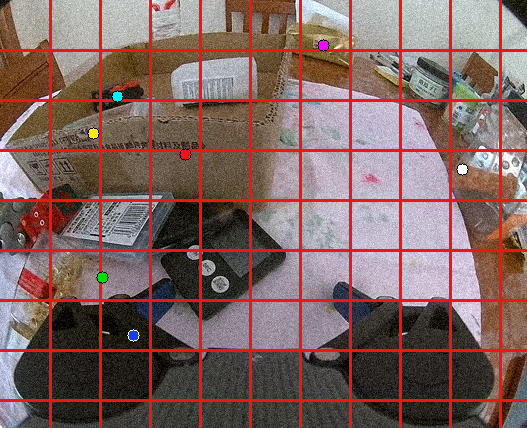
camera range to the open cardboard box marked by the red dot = 13.2 centimetres
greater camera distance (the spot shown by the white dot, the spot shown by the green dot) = the spot shown by the white dot
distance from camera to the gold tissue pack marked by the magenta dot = 34.8 centimetres
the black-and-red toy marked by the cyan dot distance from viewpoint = 21.6 centimetres
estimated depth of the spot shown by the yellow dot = 12.2 centimetres
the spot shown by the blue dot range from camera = 6.3 centimetres
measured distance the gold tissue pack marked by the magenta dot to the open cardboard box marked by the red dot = 39.6 centimetres
